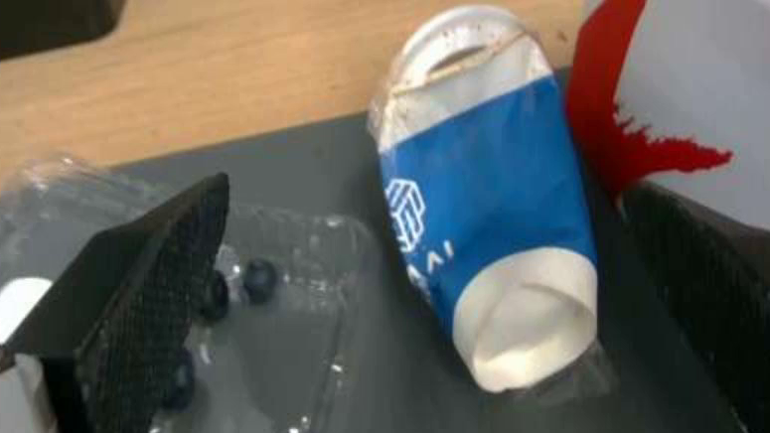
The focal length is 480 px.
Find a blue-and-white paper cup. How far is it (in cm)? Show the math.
Position in the image: (487, 207)
Opposite edges: (391, 224), (581, 175)
Size in the image = √((581 − 391)² + (224 − 175)²) = 196 px
True size ≈ 8.6 cm
Depth = focal length × true size ÷ size in the image = 480 × 8.6 ÷ 196 = 21.1 cm
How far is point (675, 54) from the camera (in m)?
0.192
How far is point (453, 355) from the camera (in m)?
0.225
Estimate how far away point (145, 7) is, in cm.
45.3
